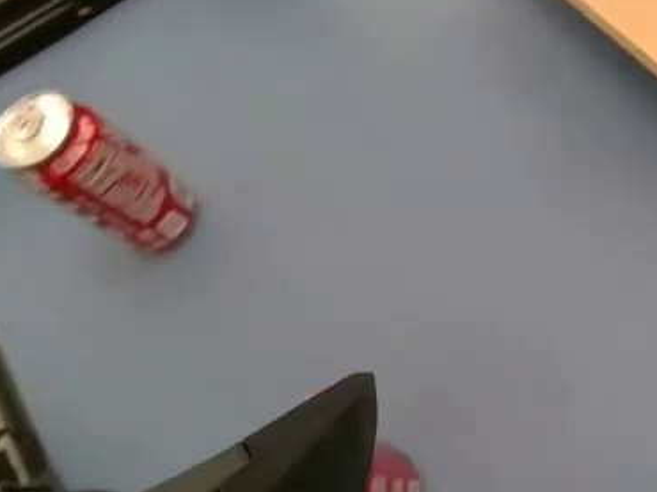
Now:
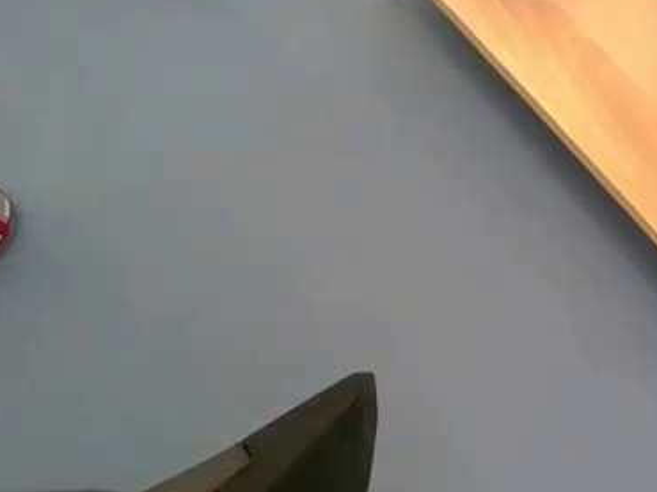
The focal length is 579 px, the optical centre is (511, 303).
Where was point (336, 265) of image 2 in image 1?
[466, 227]
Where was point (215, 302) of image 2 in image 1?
[362, 267]
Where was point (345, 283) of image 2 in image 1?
[475, 242]
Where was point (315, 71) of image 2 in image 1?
[434, 56]
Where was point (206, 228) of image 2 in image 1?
[350, 203]
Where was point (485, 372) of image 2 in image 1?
[614, 317]
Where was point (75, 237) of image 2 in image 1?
[243, 219]
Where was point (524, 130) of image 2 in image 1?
[635, 88]
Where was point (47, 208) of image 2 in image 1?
[219, 197]
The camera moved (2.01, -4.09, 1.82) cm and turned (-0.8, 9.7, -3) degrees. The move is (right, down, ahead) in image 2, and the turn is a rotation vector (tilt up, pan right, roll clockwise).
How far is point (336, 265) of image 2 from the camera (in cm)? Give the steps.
Match in image 1: (466, 227)
Lens distortion: small
Corrected for the turn = (466, 227) rotated by (0.8, -9.7, 3) degrees = (369, 212)
Disparity in y = 212 − 265 = -53 px
Pixels from centre = 212 − 303 = -91 px
Depth = (focal length × move down − pixels from centre × move ahead) / disparity = (579 × (-4.09) − (-91) × 1.82) / (-53) = (-2368.11 − (-165.62)) / (-53) = -2202.49 / (-53) = 41.6 cm
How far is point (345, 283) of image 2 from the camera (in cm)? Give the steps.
Match in image 1: (475, 242)
Lens distortion: small
Corrected for the turn = (475, 242) rotated by (0.8, -9.7, 3) degrees = (378, 228)
Disparity in y = 228 − 283 = -55 px
Pixels from centre = 228 − 303 = -75 px
Depth = (focal length × move down − pixels from centre × move ahead) / disparity = (579 × (-4.09) − (-75) × 1.82) / (-55) = (-2368.11 − (-136.5)) / (-55) = -2231.61 / (-55) = 40.6 cm
